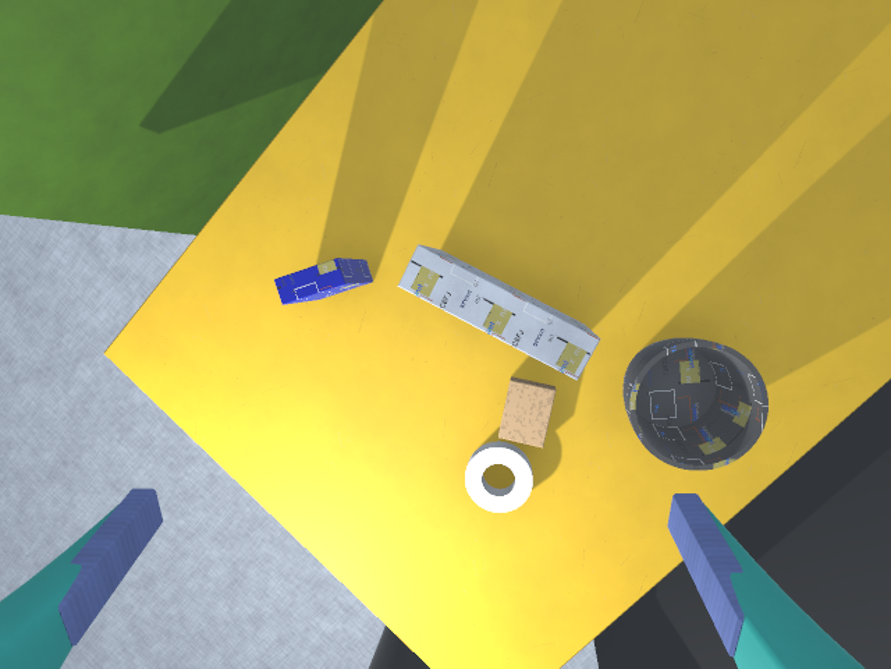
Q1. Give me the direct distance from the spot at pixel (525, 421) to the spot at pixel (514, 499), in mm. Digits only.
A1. 77

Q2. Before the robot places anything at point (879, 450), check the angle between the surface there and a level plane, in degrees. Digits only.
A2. 90

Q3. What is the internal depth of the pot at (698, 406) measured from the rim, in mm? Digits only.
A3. 81

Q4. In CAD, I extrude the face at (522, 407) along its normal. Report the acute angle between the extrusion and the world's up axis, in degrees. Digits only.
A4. 0

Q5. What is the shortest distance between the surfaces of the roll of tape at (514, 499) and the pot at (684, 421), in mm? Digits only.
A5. 103

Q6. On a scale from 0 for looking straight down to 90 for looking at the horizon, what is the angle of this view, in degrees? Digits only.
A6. 10

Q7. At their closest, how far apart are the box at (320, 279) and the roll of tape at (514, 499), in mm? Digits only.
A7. 192

